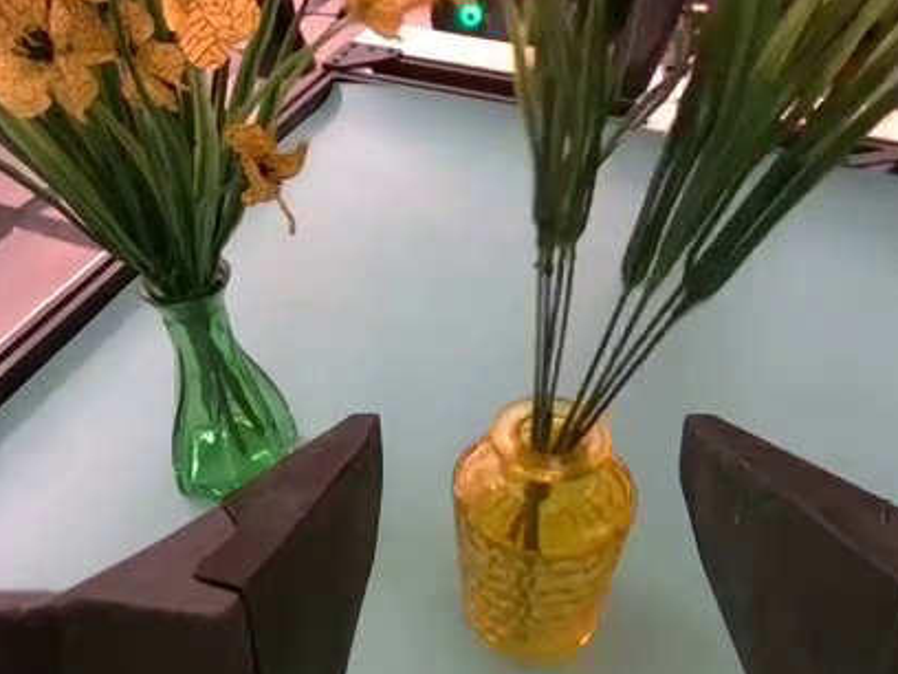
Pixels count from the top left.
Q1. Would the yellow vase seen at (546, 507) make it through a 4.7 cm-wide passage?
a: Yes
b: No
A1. b

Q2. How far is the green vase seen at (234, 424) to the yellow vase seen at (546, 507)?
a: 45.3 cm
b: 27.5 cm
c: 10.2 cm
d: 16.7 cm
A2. d

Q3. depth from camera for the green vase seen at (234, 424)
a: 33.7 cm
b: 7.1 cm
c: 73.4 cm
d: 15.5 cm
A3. a

